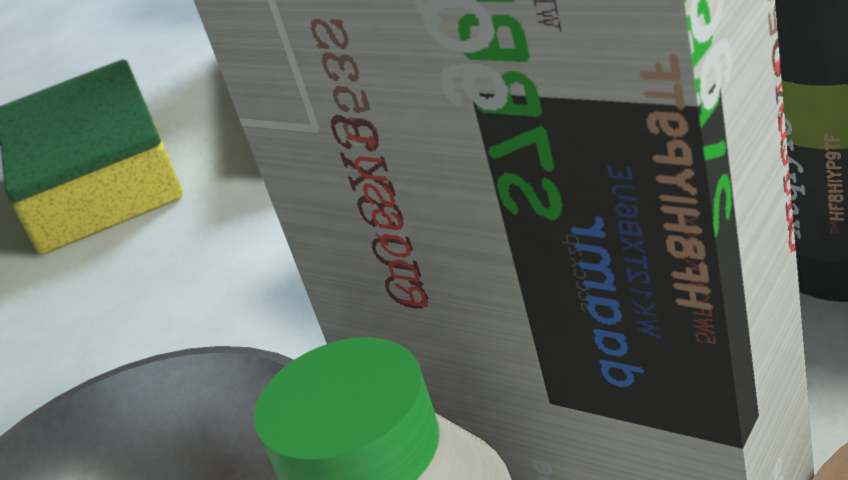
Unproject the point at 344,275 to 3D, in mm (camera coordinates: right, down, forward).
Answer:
(-18, 8, 247)

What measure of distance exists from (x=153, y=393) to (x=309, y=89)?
0.468ft

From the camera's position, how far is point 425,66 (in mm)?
197

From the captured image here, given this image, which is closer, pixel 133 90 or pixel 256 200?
pixel 256 200

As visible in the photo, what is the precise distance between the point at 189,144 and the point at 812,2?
32.5 cm

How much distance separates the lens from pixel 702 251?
0.189 meters

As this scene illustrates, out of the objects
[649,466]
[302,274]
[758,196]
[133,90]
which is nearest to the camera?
[758,196]

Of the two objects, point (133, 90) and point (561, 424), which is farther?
point (133, 90)

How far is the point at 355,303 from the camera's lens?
9.88 inches

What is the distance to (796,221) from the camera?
1.061ft

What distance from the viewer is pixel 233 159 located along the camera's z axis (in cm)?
50.7

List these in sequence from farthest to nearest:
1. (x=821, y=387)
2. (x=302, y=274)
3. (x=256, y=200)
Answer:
1. (x=256, y=200)
2. (x=821, y=387)
3. (x=302, y=274)

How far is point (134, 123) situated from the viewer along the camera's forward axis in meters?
0.483

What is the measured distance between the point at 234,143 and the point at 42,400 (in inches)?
6.69

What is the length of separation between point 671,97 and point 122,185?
0.343m

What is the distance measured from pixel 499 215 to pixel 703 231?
4.0cm

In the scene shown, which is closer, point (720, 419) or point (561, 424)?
point (720, 419)

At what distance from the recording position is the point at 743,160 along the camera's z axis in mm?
192

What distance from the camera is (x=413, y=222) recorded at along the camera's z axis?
8.81 inches

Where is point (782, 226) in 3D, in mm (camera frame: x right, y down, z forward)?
(69, -3, 215)

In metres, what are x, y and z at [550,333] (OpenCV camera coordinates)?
(0.025, 0.018, 0.222)

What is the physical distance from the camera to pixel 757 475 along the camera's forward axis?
8.75 inches

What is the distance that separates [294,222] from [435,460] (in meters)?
0.072
